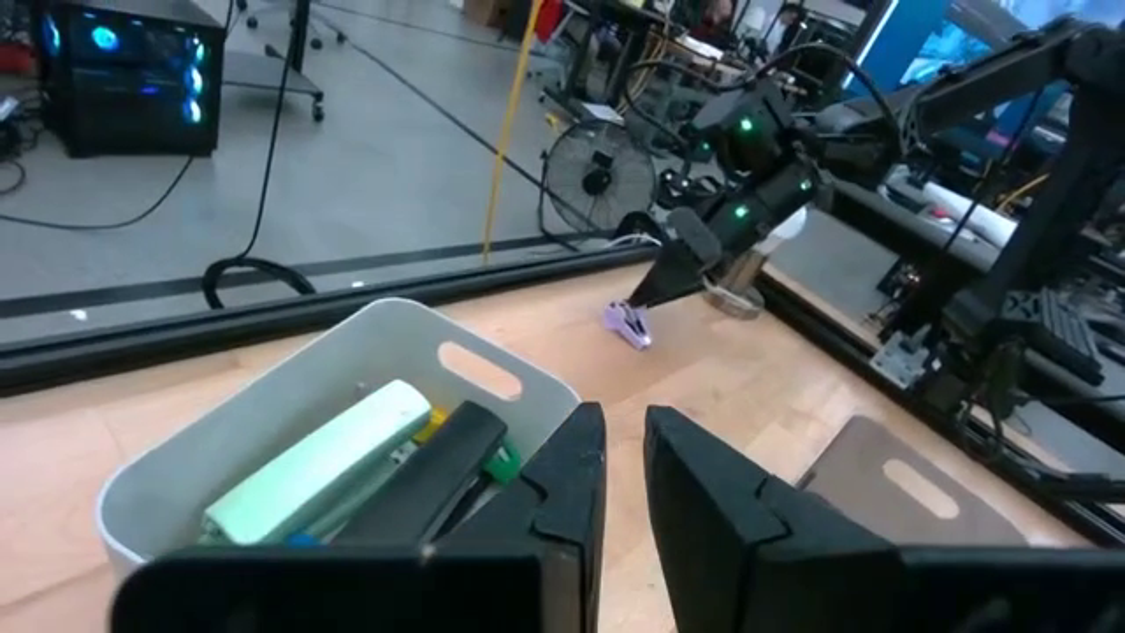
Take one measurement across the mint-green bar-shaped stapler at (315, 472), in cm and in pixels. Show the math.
Real size ≈ 3.2 cm
Opposite edges: (296, 445), (335, 499)
Size in the image = √((335 − 296)² + (499 − 445)²) = 67 px
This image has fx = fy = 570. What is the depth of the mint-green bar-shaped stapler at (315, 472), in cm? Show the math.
Depth = focal length × real size ÷ size in the image = 570 × 3.2 ÷ 67 = 27.2 cm
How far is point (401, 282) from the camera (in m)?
0.47
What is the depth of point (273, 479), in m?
0.26
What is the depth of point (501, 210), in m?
3.01
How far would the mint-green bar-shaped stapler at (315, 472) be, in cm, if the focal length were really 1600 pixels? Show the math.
Depth = focal length × real size ÷ size in the image = 1600 × 3.2 ÷ 67 = 76.4 cm
